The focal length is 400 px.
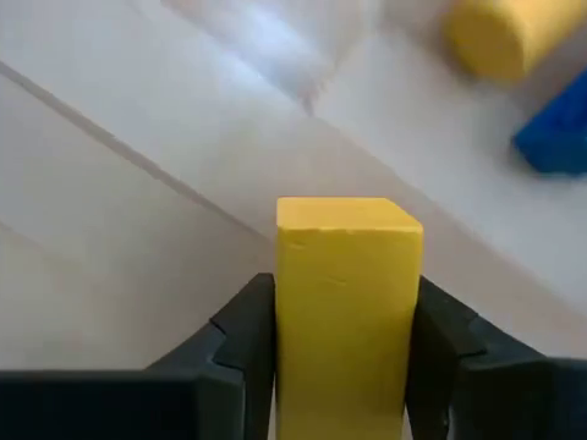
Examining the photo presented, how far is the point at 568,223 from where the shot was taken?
5.95 inches

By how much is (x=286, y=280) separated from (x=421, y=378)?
0.104 ft

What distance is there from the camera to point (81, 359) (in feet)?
0.45

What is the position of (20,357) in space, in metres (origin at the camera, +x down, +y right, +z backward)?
(0.048, -0.095, -0.134)

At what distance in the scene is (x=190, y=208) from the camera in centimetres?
13.3

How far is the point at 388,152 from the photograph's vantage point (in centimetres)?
13.9

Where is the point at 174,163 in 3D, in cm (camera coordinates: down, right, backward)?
(-1.9, -3.9, -13.1)

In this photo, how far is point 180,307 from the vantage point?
0.14 meters

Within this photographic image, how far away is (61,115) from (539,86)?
0.16 m

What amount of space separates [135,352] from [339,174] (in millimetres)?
95

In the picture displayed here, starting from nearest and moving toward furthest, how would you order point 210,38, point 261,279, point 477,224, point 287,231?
point 287,231 → point 261,279 → point 210,38 → point 477,224

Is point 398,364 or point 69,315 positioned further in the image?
point 69,315

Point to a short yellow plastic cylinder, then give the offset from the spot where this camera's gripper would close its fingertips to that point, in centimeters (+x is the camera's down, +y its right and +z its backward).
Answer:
(510, 31), offset (-7.1, 5.2, -0.2)

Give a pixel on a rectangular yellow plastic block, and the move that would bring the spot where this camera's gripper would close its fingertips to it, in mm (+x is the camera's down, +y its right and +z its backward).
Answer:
(349, 306), offset (-2, 4, 28)

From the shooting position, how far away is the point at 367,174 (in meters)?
0.14

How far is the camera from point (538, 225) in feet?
0.49

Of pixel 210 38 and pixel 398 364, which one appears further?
pixel 210 38

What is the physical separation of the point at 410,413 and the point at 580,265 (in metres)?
0.11

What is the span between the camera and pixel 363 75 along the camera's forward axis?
13.4 cm
